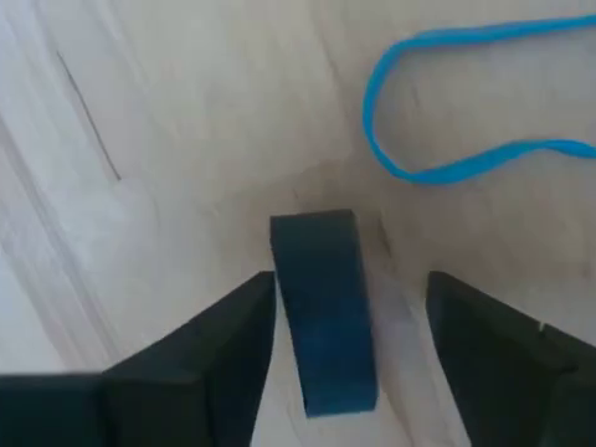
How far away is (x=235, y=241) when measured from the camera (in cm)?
11.6

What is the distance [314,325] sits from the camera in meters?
0.090

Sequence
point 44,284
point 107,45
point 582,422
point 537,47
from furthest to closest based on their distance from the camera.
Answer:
1. point 44,284
2. point 107,45
3. point 537,47
4. point 582,422

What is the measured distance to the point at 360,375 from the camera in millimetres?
92

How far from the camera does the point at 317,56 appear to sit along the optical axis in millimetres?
96

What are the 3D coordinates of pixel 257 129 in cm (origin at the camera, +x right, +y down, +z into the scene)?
(-1.0, -2.4, 10.5)

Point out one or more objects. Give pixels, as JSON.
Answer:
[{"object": "light blue rubber band", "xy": [533, 92]}, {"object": "dark blue wide band", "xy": [323, 309]}]

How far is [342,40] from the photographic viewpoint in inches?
3.70

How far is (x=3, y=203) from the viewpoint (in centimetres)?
13.0

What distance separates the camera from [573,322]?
4.00 inches

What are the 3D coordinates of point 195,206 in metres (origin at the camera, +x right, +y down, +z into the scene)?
(-0.029, -0.005, 0.115)

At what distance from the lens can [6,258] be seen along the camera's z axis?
0.136 metres

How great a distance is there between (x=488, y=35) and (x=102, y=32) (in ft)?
0.310

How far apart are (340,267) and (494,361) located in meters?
0.035

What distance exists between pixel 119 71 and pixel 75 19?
0.055 feet

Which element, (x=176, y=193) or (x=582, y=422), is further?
(x=176, y=193)

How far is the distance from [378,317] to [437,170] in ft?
0.145
